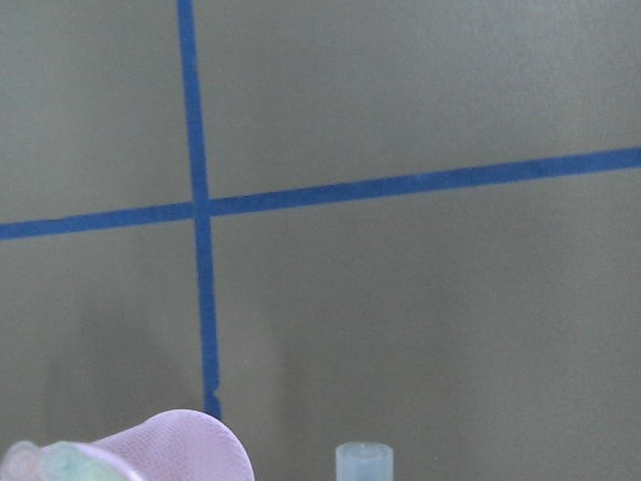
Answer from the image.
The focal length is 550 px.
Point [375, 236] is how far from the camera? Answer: 0.296 m.
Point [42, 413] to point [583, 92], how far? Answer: 0.353 m.
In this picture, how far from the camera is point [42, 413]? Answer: 0.328 m.
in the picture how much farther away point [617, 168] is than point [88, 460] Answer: 0.073 m.
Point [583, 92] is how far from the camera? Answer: 0.281 m.
